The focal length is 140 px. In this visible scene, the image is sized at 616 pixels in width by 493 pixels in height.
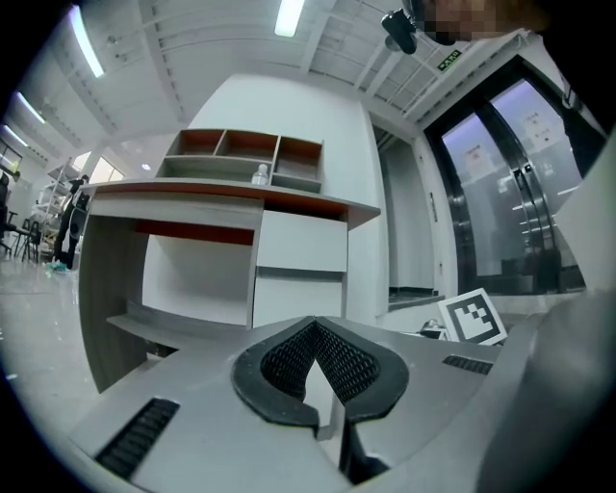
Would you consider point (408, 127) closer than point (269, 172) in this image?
No

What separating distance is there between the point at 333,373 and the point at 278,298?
0.765 feet

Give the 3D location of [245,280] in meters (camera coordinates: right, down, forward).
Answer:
(-0.304, 0.164, 0.638)

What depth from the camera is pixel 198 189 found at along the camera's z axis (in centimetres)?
26.3

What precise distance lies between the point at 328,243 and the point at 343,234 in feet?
0.143

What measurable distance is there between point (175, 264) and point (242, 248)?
0.351 m

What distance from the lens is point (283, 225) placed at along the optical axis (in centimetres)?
30.3

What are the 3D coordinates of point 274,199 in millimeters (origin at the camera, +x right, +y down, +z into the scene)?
(-82, -104, 316)

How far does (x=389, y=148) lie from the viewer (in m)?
2.110

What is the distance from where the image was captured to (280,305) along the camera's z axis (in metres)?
0.292

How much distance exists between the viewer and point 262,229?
290 millimetres

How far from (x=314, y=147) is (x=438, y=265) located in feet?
5.255

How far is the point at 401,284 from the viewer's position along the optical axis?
1.834 metres

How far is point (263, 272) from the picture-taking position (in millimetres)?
301

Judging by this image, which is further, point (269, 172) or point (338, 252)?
point (269, 172)

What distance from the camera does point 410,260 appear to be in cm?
175.4

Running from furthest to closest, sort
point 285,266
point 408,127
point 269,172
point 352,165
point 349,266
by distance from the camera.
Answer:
1. point 408,127
2. point 352,165
3. point 349,266
4. point 269,172
5. point 285,266
